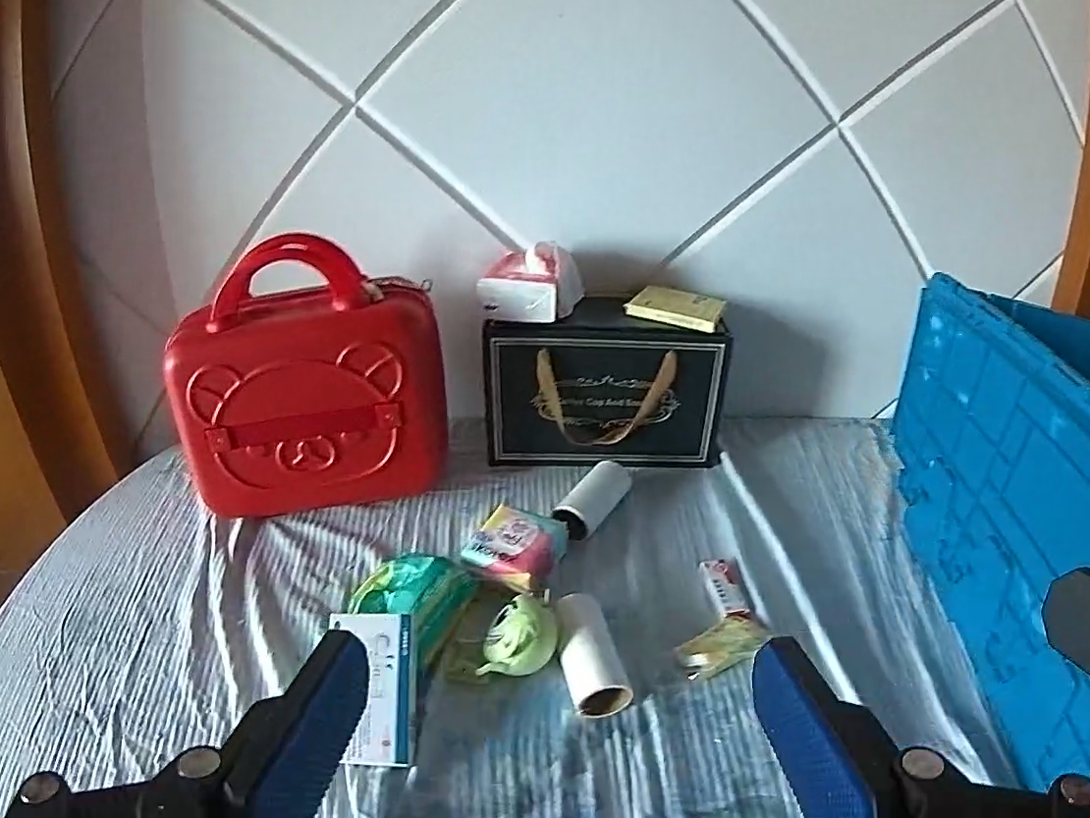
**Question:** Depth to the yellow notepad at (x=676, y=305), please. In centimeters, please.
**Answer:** 67.4 cm

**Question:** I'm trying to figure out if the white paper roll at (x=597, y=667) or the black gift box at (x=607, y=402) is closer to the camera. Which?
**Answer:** The white paper roll

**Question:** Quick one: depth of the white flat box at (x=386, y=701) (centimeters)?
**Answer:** 42.1 cm

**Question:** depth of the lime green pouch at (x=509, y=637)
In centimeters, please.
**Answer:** 45.5 cm

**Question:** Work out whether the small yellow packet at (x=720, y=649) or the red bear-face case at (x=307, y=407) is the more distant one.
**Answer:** The red bear-face case

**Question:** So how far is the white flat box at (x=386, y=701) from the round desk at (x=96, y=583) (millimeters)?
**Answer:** 423 mm

